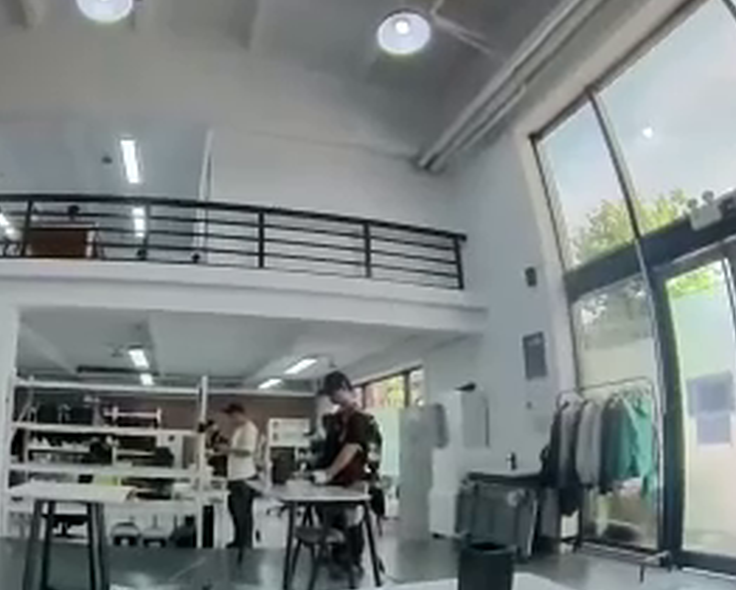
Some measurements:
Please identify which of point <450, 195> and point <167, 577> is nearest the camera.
point <167, 577>
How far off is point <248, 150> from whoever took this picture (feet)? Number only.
17.7
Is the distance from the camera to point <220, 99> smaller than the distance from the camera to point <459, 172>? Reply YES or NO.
YES.
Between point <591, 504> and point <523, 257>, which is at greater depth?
point <523, 257>
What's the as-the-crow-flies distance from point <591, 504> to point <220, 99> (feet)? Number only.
20.7
